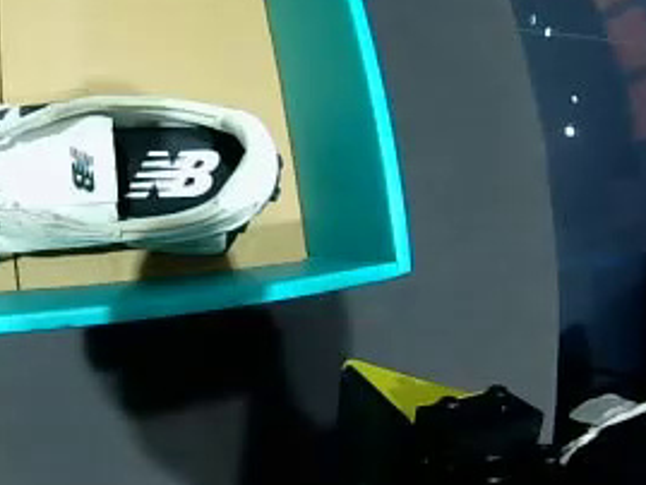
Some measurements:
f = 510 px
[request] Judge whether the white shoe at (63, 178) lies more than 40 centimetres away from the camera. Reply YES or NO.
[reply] NO
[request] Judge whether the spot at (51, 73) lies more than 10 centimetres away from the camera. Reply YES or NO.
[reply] YES
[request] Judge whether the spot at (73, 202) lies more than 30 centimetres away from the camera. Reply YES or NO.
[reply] NO
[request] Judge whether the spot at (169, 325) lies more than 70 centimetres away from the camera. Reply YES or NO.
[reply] NO
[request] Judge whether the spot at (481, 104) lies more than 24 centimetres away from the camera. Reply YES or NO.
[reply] YES
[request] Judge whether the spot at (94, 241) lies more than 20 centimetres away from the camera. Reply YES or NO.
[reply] YES
